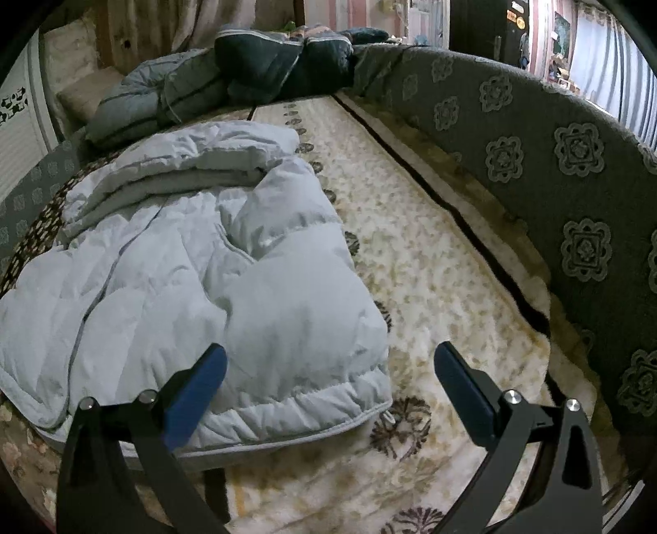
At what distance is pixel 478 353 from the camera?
17.7 cm

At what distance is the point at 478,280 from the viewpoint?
0.227 metres

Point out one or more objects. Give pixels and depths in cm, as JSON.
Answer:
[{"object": "blanket", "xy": [431, 263], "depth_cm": 25.0}]

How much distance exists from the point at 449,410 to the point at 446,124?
0.462m

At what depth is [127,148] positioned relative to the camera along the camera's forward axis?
29.42 inches

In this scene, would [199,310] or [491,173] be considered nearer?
[199,310]

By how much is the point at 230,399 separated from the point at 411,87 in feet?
2.188

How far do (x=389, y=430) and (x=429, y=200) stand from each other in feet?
0.946

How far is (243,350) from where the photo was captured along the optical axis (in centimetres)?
11.6

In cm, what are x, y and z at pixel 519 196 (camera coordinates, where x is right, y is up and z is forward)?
(25.6, 9.9, 25.9)

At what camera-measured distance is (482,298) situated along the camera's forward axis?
8.35 inches

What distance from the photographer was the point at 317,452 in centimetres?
13.7

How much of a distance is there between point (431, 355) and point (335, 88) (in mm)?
1002

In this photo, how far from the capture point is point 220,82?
30.58 inches

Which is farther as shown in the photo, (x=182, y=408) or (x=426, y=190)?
(x=426, y=190)

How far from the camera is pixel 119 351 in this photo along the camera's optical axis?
0.134m

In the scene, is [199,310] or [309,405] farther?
[199,310]

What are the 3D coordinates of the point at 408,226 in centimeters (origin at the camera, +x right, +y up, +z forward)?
(9.5, 5.3, 29.1)
